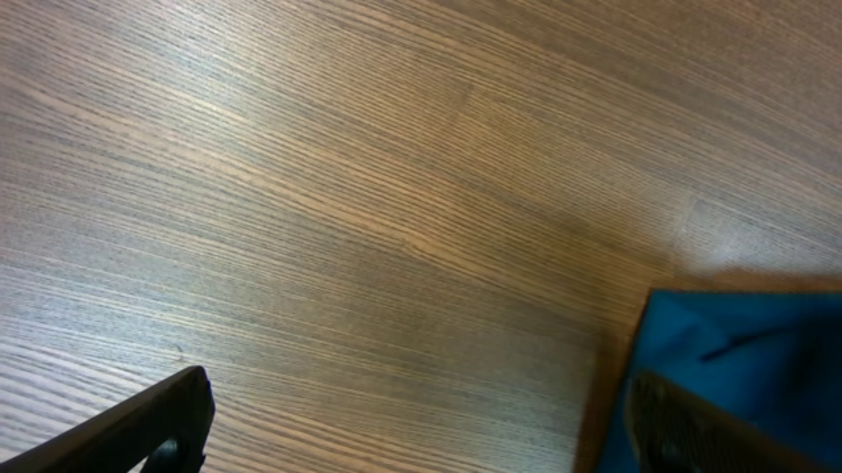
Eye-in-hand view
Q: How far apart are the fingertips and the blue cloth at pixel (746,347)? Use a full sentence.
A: The separation between the fingertips and the blue cloth measures 0.29 m.
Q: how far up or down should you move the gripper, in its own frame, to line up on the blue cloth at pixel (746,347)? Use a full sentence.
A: For the arm to point straight at the blue cloth at pixel (746,347), its up/down shift in the gripper's frame is 0.12 m down.
